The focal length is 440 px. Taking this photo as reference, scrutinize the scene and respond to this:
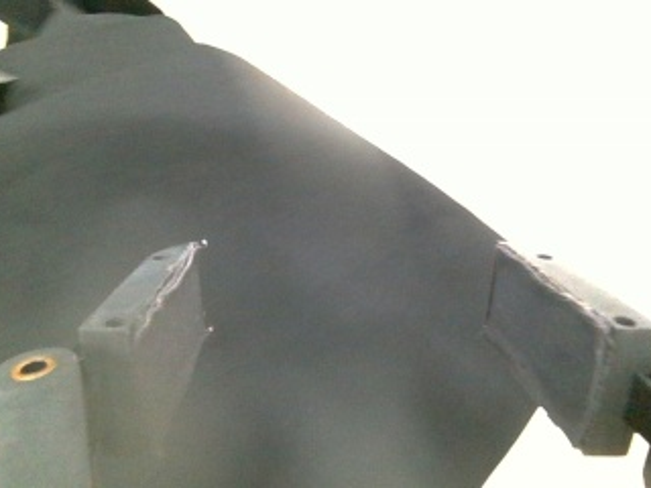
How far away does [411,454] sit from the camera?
111mm

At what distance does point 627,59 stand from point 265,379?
9.46 inches

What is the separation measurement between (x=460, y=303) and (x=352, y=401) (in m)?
0.050

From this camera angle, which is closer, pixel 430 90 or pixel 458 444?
pixel 458 444

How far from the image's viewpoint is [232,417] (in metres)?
0.117

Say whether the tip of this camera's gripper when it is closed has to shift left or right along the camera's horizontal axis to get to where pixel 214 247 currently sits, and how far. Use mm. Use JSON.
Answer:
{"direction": "left", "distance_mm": 43}

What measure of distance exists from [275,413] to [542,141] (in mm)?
164

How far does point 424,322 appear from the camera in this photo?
0.139 meters

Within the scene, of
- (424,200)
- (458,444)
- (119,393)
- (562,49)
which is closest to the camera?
(119,393)

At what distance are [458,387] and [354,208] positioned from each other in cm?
7.0

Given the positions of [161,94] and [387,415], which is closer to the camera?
[387,415]

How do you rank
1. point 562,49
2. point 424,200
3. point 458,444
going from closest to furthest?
point 458,444 < point 424,200 < point 562,49

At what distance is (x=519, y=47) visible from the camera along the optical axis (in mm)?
236

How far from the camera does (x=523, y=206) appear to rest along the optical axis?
180 mm

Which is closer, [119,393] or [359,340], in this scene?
[119,393]

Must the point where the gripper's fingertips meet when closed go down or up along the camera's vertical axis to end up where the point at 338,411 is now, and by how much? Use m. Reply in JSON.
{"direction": "down", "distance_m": 0.039}

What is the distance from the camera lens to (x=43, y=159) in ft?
0.513

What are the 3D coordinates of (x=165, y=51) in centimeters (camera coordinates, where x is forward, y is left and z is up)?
(18.0, 6.6, 8.0)

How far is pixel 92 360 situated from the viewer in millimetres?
63

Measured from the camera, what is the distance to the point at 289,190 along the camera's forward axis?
16.2 centimetres

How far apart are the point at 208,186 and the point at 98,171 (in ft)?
0.135

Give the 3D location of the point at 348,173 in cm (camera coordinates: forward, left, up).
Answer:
(16.5, -0.9, 2.6)

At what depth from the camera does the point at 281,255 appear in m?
0.150

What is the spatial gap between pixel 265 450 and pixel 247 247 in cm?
6.6

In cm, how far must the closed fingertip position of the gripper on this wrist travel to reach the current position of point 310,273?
3.5

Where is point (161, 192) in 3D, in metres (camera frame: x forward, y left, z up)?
(0.160, 0.060, 0.019)

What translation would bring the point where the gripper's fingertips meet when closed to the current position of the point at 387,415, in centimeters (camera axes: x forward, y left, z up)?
(0.6, -1.2, -3.9)
